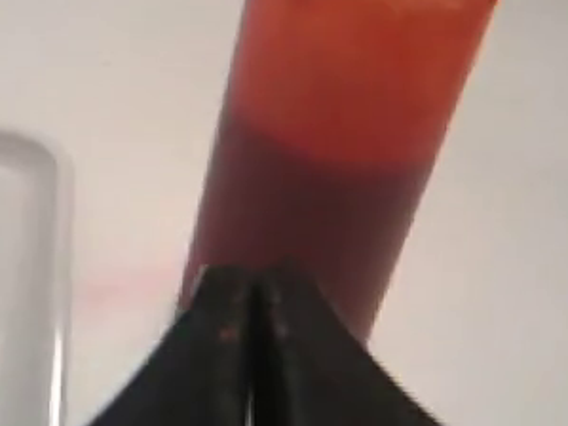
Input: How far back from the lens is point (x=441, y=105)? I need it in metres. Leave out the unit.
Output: 0.258
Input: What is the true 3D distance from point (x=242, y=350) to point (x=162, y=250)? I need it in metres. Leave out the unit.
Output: 0.260
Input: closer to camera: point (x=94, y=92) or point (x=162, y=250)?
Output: point (x=162, y=250)
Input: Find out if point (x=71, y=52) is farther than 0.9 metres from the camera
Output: no
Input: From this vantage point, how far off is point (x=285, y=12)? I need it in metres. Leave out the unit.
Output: 0.241
